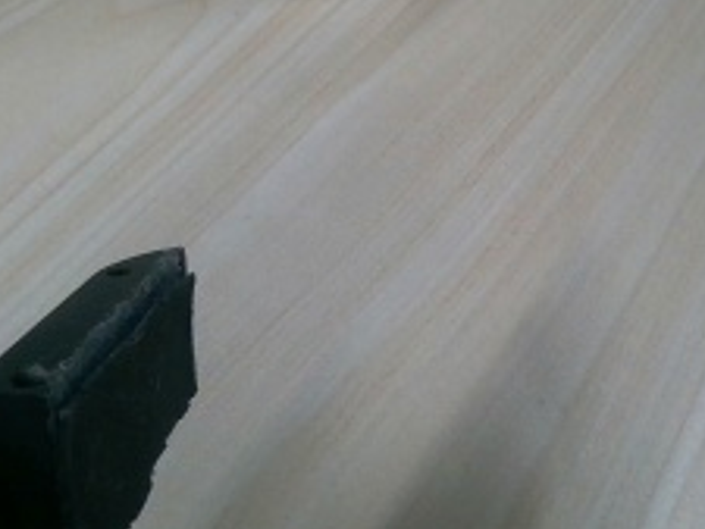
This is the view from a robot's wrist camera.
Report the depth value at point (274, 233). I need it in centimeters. 15.0cm.
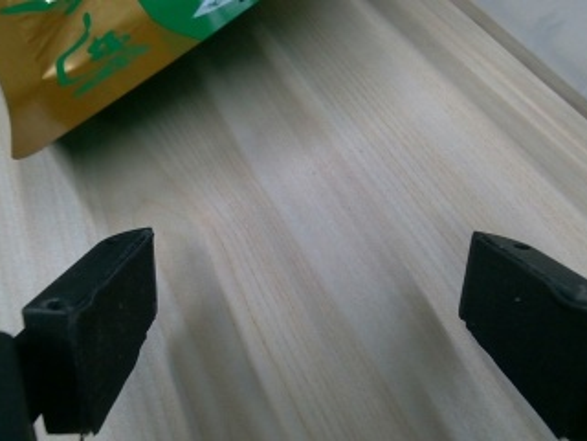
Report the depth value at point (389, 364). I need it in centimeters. 10.8cm.
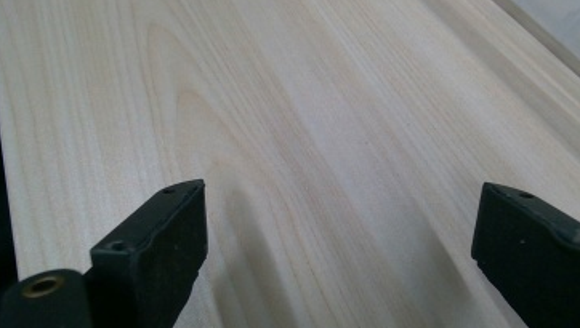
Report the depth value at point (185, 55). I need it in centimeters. 15.4cm.
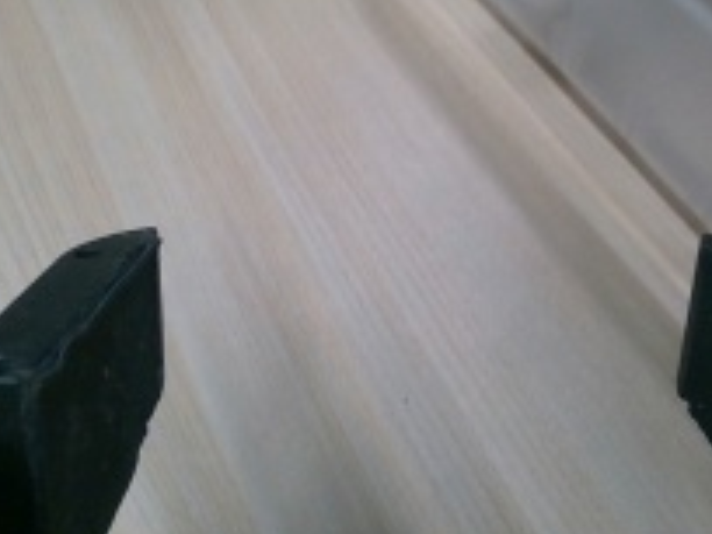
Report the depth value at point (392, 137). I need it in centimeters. 18.0cm.
